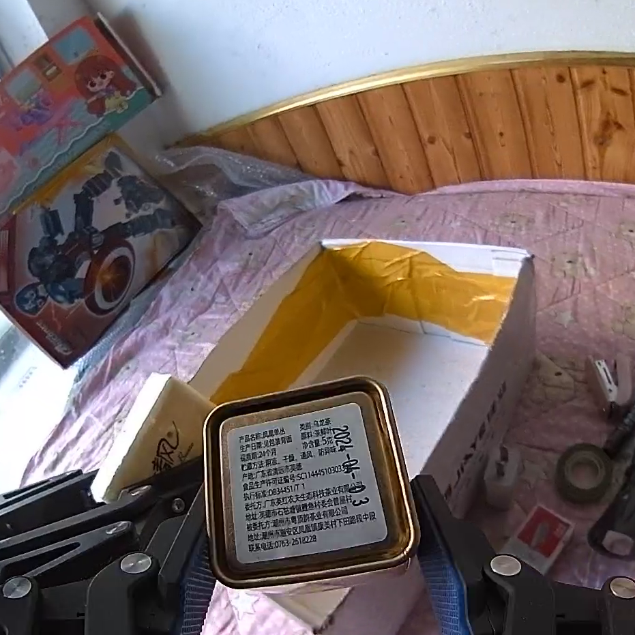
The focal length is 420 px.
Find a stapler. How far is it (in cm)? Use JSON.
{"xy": [612, 376], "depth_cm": 30.3}
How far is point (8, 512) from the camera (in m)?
0.12
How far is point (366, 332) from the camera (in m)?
0.48
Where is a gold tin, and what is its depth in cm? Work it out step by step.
Position in the image: (312, 475)
Edges: (205, 507), (407, 470)
Size in pixels = sqrt((407 - 205)^2 + (507 - 470)^2) = 205 px
True size: about 4.7 cm
Depth = focal length * true size / size in pixels = 420 * 4.7 / 205 = 9.6 cm
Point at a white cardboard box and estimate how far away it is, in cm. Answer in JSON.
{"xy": [517, 359], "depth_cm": 29.5}
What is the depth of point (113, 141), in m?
0.76
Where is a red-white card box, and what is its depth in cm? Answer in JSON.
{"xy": [541, 529], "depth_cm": 24.9}
